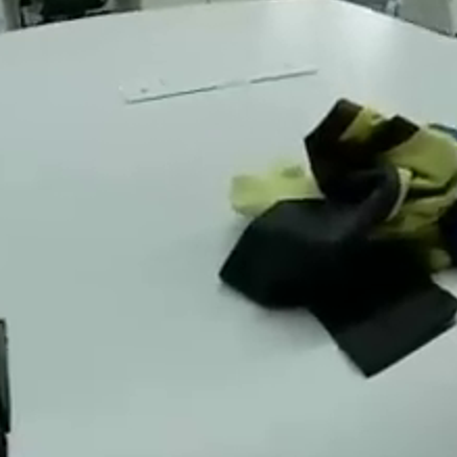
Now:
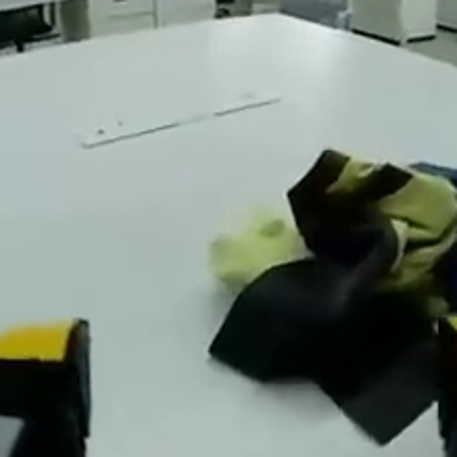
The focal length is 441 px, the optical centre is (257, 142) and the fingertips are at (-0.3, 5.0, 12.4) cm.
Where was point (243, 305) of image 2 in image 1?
[253, 234]
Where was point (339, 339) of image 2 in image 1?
[338, 273]
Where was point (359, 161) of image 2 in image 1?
[371, 112]
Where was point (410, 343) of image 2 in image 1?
[407, 290]
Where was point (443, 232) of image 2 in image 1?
[446, 184]
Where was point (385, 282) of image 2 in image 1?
[386, 227]
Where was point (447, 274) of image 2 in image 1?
[451, 228]
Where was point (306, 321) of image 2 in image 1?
[309, 255]
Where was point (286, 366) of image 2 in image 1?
[288, 299]
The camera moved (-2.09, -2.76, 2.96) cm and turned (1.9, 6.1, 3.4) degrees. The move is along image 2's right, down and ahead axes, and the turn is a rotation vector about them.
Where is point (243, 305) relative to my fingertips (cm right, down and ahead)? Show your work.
Match in image 1: (253, 234)
Lens distortion: too large to triangulate
Depth by eye ≈ 25.0 cm
Right of the camera ≈ -0.8 cm
Down from the camera ≈ 9.7 cm
Offset = (right, down, depth) - fingertips = (-0.8, 9.7, 25.0) - (-0.3, 5.0, 12.4) = (-0.5, 4.7, 12.6) cm
Between the fingers? no
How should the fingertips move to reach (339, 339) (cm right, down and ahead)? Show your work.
Match in image 1: (338, 273)
Lens distortion: too large to triangulate
Depth by eye ≈ 24.2 cm
Right of the camera ≈ 4.9 cm
Down from the camera ≈ 11.7 cm
Offset = (right, down, depth) - fingertips = (4.9, 11.7, 24.2) - (-0.3, 5.0, 12.4) = (5.2, 6.7, 11.8) cm
Between the fingers? no
